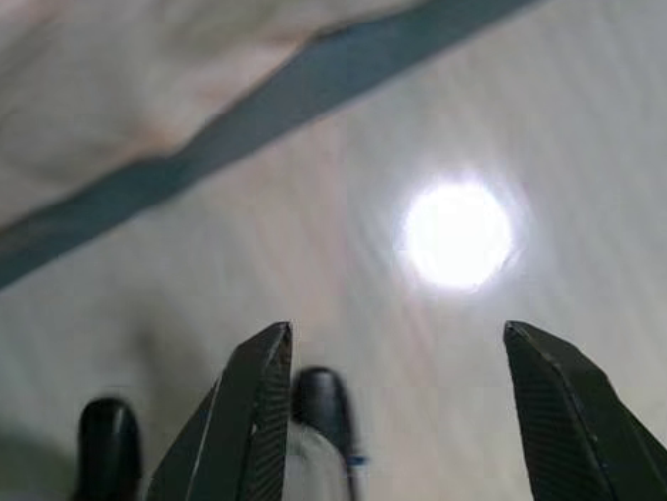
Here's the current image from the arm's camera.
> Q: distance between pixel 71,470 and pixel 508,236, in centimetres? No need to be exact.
56
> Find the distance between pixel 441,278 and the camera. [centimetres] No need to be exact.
66
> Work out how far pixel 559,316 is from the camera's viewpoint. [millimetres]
650
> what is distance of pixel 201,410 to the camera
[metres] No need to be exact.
0.09
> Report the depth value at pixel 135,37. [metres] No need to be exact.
0.33
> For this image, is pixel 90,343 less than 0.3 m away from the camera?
no
